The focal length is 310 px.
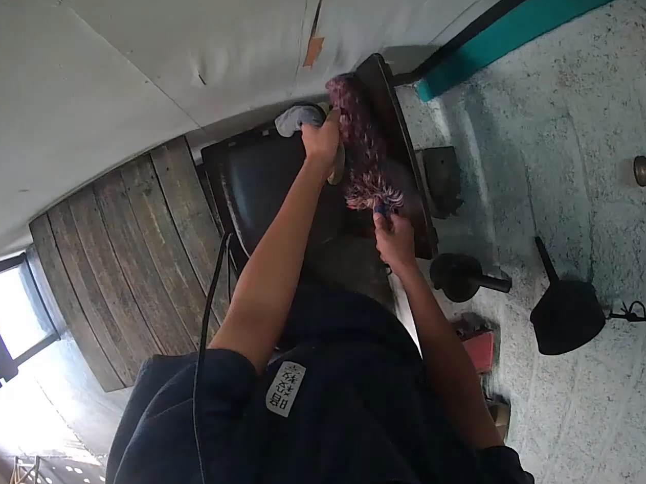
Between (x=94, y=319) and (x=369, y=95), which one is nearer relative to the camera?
(x=369, y=95)

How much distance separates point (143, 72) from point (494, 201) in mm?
889

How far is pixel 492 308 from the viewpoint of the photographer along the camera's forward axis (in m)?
0.958

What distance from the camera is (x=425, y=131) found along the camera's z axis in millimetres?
962

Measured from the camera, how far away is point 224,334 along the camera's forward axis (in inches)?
12.38

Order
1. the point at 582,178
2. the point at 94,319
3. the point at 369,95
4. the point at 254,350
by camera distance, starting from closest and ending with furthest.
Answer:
the point at 254,350 < the point at 582,178 < the point at 369,95 < the point at 94,319

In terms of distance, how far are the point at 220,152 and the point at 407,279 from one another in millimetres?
735

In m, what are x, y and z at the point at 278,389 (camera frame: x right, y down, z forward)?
(-0.042, 0.141, 0.276)

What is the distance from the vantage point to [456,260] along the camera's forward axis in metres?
0.967

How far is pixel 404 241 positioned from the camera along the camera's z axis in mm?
518

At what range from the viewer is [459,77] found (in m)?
0.720

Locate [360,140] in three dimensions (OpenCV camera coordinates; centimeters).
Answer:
(7.7, -20.5, 60.9)

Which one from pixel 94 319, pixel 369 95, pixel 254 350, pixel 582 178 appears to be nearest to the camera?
pixel 254 350

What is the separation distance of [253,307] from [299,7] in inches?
15.56

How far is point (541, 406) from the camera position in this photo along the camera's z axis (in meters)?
0.704

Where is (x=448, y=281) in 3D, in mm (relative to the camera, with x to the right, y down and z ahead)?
(406, 126, 953)

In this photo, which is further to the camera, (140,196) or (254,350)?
(140,196)

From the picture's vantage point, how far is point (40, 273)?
932mm

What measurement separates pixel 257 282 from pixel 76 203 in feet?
2.327

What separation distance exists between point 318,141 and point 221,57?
0.210 m

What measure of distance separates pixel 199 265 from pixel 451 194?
2.476 feet

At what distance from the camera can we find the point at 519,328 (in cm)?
80.5
